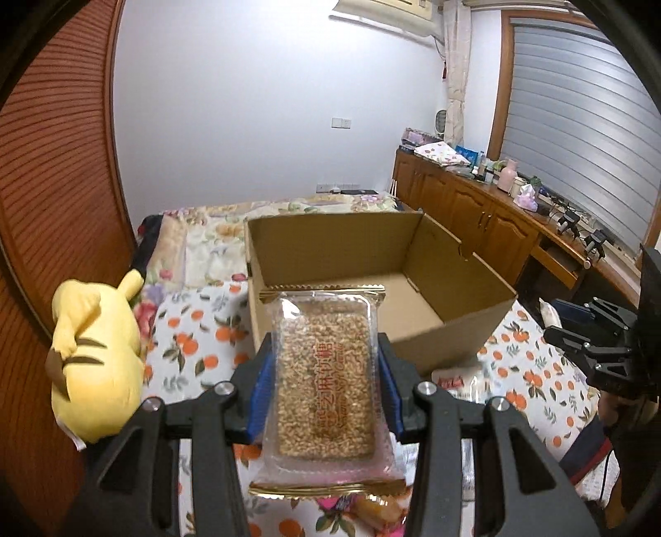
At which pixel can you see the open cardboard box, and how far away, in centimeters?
[446, 326], 21.3 centimeters

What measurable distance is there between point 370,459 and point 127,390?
471 millimetres

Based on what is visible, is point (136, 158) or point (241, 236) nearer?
point (241, 236)

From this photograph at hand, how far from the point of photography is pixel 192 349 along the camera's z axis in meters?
0.30

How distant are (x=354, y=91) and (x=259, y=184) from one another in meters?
1.14

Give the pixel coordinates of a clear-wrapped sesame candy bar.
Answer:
(324, 384)

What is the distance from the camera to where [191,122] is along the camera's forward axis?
4.783 feet

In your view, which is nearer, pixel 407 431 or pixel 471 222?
pixel 407 431

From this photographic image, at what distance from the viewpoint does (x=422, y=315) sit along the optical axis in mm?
397

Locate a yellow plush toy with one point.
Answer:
(93,351)

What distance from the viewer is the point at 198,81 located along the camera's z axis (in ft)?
4.17

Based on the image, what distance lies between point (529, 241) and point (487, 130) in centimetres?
109.7

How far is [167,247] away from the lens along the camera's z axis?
79.8cm

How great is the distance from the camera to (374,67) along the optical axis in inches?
62.88

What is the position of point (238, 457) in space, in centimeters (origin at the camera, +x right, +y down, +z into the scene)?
(-9.3, 19.1, 20.1)

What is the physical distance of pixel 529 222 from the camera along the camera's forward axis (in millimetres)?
1068

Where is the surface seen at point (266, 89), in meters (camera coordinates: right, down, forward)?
(-0.463, -1.402, 1.506)

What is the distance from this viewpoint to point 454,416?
0.204 feet

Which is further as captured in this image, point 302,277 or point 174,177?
point 174,177

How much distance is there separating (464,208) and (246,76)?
73.61 inches
